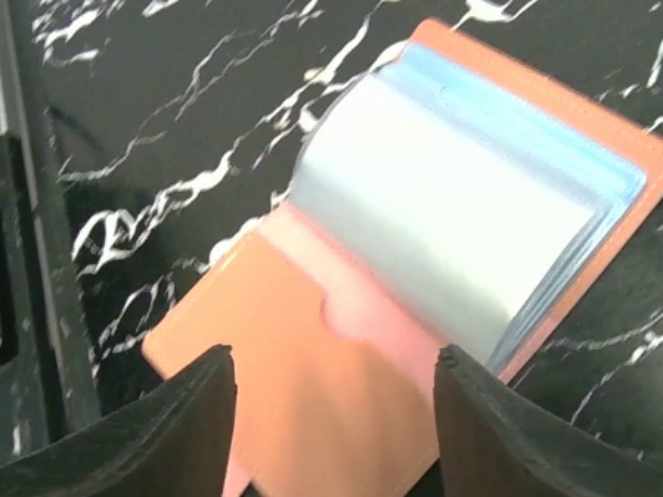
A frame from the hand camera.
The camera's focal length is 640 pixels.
What is the Euclidean distance between pixel column 625, row 0 and pixel column 207, row 376, in cm?
roughly 17.8 cm
Please identify which of pixel column 207, row 376 and pixel column 174, row 363 is nearest the camera.
pixel column 207, row 376
Which one is deeper in the image, pixel column 281, row 59 or pixel column 625, row 0?
pixel column 281, row 59
Is the camera closer to pixel column 259, row 310 than to pixel column 448, row 255?
no
distance camera pixel column 566, row 207
Use cm.
roughly 16.6 cm
need distance pixel column 281, row 59 to pixel column 259, row 310
Use cm.
roughly 10.9 cm
Tell me how far it is between pixel column 448, row 255 and pixel column 566, row 207. Use cm.
roughly 3.4 cm
